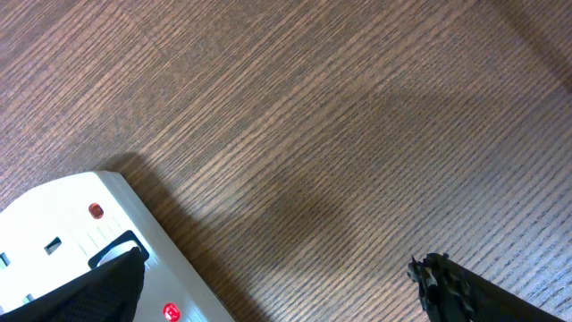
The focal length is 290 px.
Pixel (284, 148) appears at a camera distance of 5 in.
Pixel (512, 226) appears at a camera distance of 5 in.
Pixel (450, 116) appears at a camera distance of 5 in.
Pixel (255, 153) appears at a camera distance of 5 in.
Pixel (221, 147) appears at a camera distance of 6 in.
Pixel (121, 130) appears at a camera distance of 6 in.
